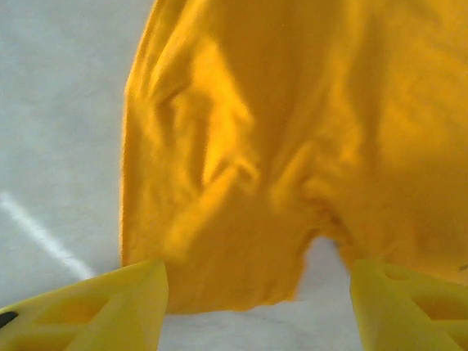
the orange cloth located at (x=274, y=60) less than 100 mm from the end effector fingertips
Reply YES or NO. NO.
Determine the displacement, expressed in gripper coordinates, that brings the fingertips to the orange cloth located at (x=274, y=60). 13 mm right, 32 mm up, 177 mm forward.
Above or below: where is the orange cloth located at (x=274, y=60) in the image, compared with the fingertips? Above.
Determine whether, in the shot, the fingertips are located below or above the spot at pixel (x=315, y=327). Above.
